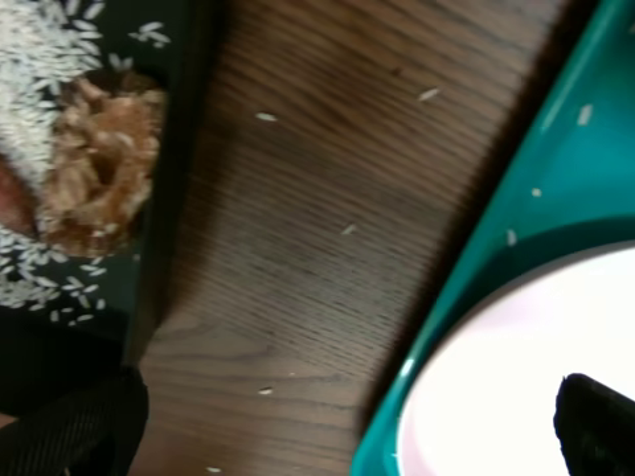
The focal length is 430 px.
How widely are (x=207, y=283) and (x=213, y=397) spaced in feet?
0.208

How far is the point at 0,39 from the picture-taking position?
0.493 feet

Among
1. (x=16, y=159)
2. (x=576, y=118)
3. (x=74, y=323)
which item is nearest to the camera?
(x=576, y=118)

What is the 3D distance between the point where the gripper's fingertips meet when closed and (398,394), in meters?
0.084

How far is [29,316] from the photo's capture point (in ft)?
0.657

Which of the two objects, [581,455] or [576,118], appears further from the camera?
[576,118]

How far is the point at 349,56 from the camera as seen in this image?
0.139 m

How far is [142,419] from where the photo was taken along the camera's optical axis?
9.8 cm

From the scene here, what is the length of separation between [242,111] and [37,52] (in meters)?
0.070

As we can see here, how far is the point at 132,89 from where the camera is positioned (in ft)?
0.443

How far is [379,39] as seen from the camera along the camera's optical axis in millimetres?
136

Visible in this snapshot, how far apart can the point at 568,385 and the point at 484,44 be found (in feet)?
0.337

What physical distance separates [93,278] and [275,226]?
3.26 inches

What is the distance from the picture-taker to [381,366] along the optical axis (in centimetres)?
18.9

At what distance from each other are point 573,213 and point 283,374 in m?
0.138

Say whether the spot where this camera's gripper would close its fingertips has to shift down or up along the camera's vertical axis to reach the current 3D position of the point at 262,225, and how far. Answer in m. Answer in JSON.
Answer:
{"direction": "up", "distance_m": 0.039}

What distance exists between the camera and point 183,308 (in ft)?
0.627

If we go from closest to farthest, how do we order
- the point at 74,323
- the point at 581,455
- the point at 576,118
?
the point at 581,455 < the point at 576,118 < the point at 74,323

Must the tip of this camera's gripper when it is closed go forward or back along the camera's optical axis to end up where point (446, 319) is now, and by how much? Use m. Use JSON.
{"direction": "forward", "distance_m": 0.062}

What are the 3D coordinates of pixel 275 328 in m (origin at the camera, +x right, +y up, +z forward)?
(-0.018, -0.039, 0.188)

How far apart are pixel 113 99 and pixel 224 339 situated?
4.21 inches

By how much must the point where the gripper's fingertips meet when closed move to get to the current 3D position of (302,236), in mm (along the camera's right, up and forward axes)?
(-13, 35, 73)

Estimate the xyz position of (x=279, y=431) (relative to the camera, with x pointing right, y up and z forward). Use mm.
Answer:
(-18, -96, 214)

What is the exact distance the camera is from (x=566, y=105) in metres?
0.124

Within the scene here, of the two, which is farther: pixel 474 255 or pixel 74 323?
pixel 74 323

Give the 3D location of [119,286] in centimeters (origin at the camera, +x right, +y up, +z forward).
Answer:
(-8.3, -2.0, 18.7)

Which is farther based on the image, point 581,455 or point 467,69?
point 467,69
